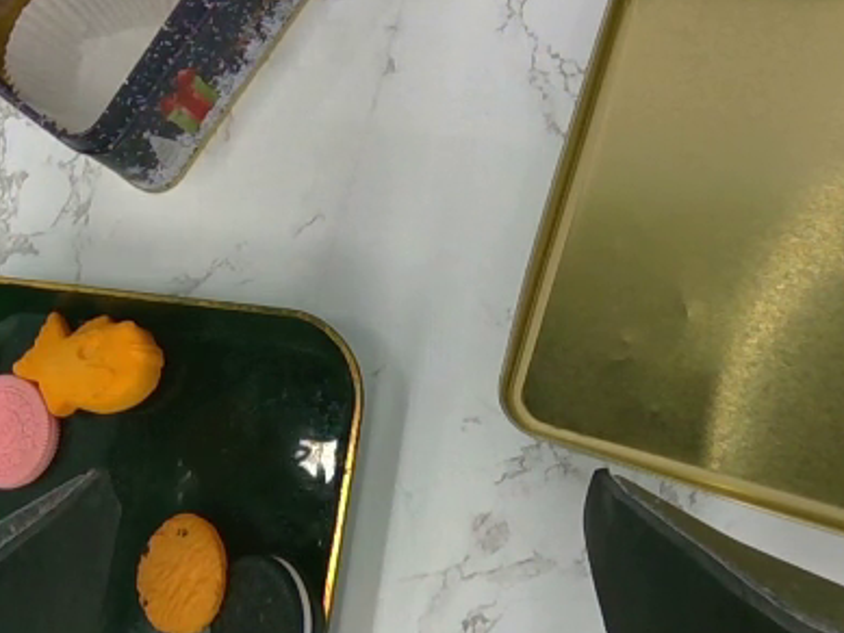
distance from fingertips to the pink cookie at (x=9, y=432) ... 8.8 in
side offset from the gripper to the tray at (x=786, y=304) ... Right by 5.3 in
tool tip to the tray at (x=786, y=304) along axis ... 4.1 in
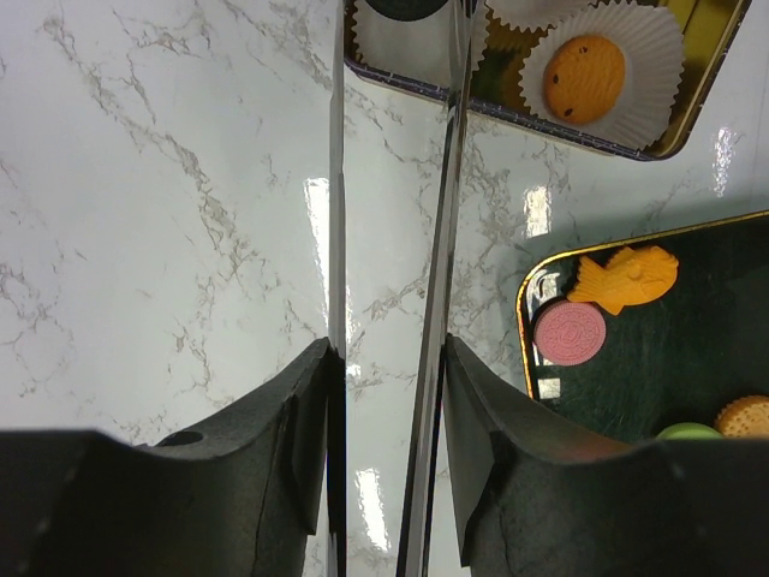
distance from fingertips to the pink cookie at (x=570, y=331) ... 7.3 in
side offset from the gripper to the fish-shaped orange cookie at (x=637, y=277) ... Right by 5.7 in
tool tip to the fish-shaped orange cookie at (x=637, y=277) along axis ... 3.9 in
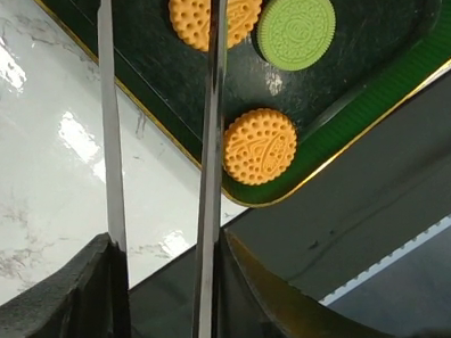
distance from fingertips to the orange cookie at (x=259, y=143) ... 5.4 in
side offset from the gripper to the gold-rimmed dark green tray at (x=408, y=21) ... Right by 5.7 in
tool tip to the gold-rimmed dark green tray along axis ... 6.3 in
